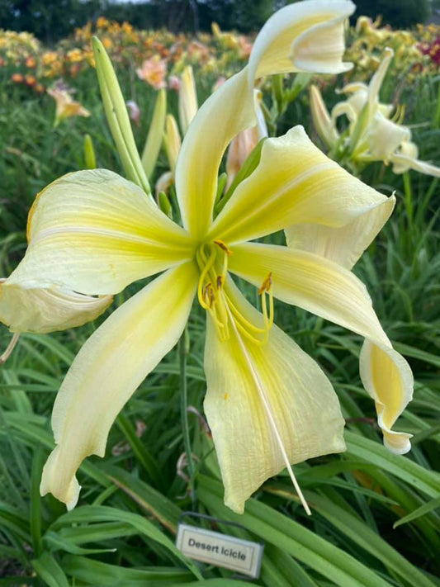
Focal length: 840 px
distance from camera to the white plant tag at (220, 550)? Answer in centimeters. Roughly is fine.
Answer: It's about 69 cm away.
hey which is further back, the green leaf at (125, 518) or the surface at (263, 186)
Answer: The green leaf at (125, 518).
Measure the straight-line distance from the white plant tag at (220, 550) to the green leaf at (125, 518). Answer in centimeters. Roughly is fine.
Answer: I get 8 cm.
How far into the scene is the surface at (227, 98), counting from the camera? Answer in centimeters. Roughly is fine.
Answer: I'd estimate 54 cm.
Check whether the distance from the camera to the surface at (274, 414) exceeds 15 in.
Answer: yes
